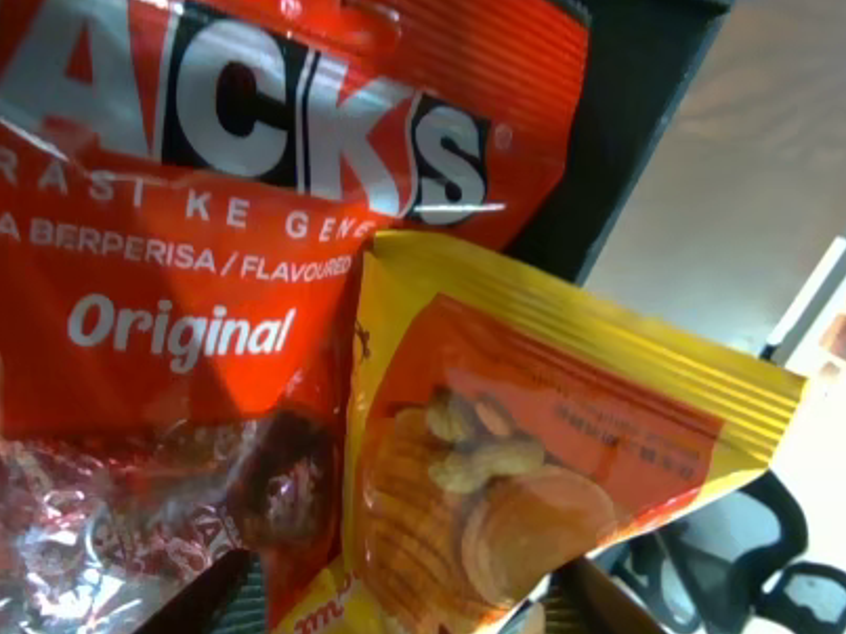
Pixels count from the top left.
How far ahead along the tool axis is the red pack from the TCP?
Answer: 0.005 m.
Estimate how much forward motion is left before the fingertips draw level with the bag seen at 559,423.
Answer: 0.014 m.
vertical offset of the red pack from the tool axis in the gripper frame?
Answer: Up: 0.057 m.
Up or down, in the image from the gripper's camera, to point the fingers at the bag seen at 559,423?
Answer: Up.
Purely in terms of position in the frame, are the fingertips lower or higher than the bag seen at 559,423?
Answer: Lower.
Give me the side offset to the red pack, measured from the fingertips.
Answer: Left: 0.035 m.
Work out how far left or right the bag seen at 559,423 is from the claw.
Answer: Right: 0.024 m.
